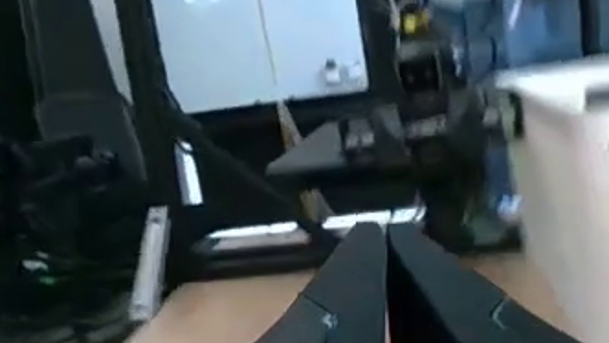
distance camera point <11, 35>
~307.5 cm.

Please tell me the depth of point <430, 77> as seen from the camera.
~60.7 cm.

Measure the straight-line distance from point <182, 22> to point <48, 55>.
~120.7 cm.

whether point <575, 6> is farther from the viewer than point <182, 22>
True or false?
False.

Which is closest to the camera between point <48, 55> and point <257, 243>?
Point <257, 243>.

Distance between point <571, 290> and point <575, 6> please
~83.0 cm.

